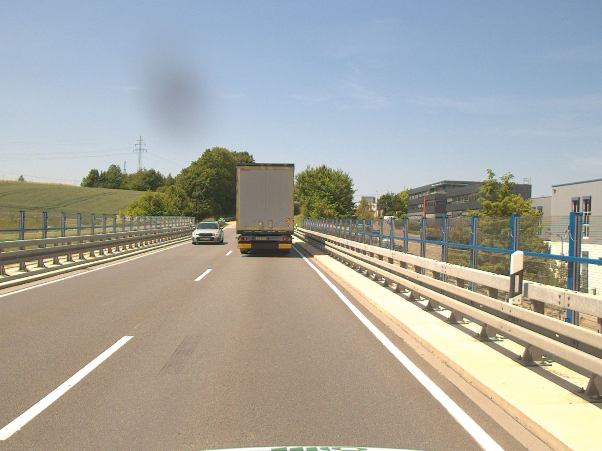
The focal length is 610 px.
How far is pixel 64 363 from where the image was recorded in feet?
22.0

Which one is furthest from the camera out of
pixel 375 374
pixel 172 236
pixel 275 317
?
pixel 172 236

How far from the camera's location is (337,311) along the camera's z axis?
10.8 meters

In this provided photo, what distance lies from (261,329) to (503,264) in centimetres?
1771

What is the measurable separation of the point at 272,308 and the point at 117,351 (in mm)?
4284

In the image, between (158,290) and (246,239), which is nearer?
(158,290)

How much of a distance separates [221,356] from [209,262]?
15.8m

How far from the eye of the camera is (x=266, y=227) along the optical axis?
26.2 meters

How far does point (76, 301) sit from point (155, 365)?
19.1ft

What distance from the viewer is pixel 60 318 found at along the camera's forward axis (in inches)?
389

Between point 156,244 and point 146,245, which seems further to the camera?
point 156,244

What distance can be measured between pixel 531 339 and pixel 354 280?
9.68 metres

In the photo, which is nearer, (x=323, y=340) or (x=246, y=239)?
(x=323, y=340)

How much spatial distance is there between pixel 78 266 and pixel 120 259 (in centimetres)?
497

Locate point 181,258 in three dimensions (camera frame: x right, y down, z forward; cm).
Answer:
(-493, 129, 2491)

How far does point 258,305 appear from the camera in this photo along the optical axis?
11.6 metres

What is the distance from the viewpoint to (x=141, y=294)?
13167 millimetres

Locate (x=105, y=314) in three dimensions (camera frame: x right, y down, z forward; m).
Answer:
(-3.33, 1.45, 10.31)

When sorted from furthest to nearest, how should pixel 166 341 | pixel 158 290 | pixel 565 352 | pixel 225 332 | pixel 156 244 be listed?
pixel 156 244, pixel 158 290, pixel 225 332, pixel 166 341, pixel 565 352

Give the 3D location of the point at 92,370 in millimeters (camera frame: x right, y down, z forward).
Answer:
(-2205, 1463, 6378)

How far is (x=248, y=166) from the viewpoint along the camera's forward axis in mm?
26077

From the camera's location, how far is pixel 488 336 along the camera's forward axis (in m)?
7.82

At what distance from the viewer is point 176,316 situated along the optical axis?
10157 mm
